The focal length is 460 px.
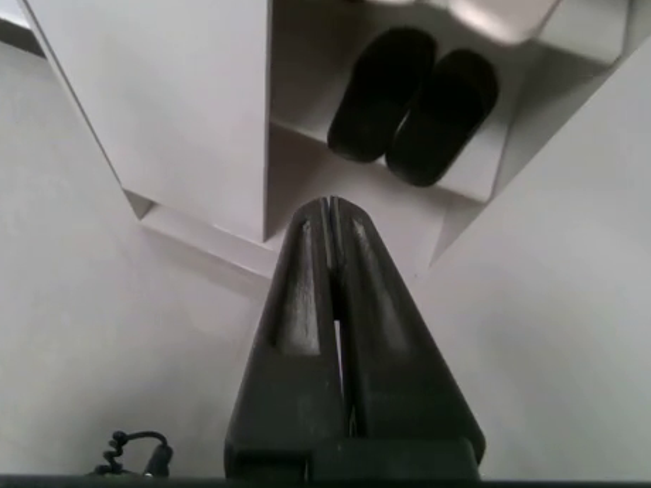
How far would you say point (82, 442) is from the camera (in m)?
0.79

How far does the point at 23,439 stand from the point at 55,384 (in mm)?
103

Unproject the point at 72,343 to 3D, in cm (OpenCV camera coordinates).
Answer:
(-48.2, 18.9, 85.0)

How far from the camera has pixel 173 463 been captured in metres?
0.79

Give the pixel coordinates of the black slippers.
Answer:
[406, 95]

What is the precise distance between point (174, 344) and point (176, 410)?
0.12 m

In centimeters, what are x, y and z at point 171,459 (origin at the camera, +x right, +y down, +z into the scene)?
(-26.9, 37.6, 79.1)

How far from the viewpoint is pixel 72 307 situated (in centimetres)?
87.5

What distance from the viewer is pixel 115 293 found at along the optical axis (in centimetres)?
89.2

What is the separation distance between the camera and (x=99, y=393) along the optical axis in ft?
2.69

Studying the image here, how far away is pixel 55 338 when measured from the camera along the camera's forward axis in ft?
2.79

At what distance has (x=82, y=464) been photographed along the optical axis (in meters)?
0.77

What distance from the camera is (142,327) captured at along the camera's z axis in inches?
34.18
